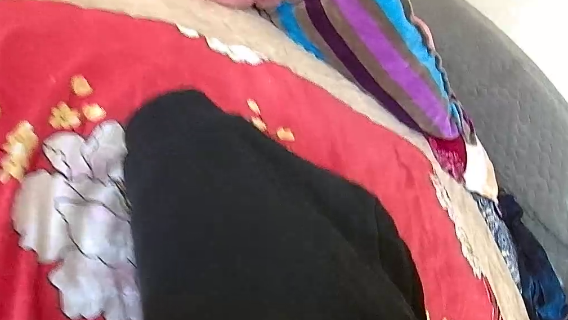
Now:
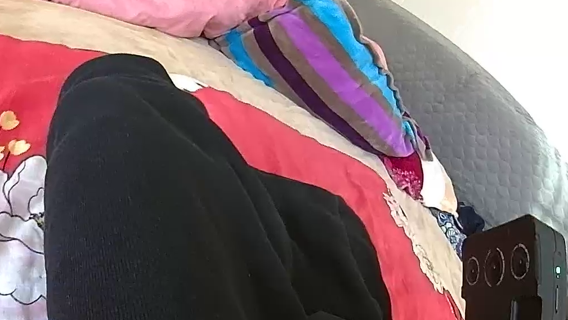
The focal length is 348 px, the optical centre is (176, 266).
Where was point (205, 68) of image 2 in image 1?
[260, 40]
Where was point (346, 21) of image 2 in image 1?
[397, 1]
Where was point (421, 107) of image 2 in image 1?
[466, 90]
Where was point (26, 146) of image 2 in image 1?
[102, 111]
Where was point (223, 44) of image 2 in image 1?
[274, 15]
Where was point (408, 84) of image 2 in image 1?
[454, 66]
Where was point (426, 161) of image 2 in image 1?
[470, 145]
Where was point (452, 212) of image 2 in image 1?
[493, 198]
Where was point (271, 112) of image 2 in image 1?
[324, 86]
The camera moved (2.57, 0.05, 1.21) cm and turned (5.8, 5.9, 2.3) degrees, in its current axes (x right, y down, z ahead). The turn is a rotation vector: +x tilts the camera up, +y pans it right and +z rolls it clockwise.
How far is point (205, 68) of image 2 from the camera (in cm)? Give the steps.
Same point in image 1: (260, 40)
Lens distortion: too large to triangulate
Depth by eye: about 54.2 cm
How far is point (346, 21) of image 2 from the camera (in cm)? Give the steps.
Same point in image 1: (397, 1)
Lens distortion: too large to triangulate
Depth by eye: about 48.2 cm
